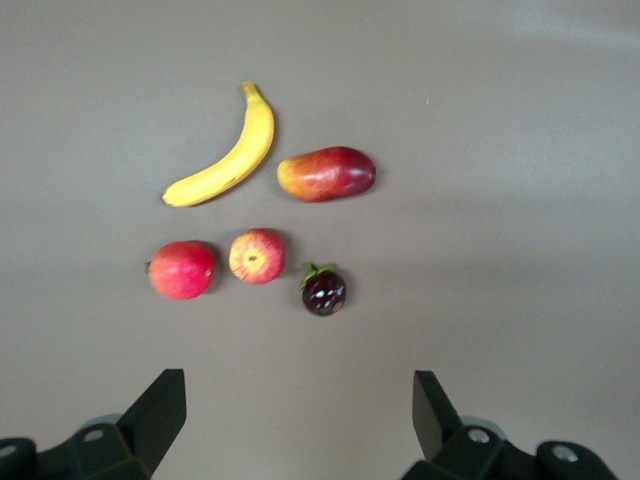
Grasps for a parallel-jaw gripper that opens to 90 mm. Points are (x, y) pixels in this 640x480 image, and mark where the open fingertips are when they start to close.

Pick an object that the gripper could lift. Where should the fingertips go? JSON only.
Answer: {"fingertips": [[236, 228], [283, 279]]}

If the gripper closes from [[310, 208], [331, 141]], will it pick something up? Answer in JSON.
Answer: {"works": true}

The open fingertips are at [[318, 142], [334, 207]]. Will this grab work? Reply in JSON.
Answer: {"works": true}

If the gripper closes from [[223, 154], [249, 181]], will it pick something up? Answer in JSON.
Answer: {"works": true}

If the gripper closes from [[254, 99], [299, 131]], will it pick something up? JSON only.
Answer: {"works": false, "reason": "finger_hits_object"}

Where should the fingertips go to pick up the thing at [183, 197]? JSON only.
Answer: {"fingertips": [[221, 151], [258, 180]]}

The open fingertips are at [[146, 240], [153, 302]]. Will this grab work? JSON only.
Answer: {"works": false, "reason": "slips"}

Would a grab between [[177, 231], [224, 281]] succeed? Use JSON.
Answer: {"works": false, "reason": "slips"}

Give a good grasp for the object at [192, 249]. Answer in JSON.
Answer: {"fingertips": [[166, 240], [201, 298]]}

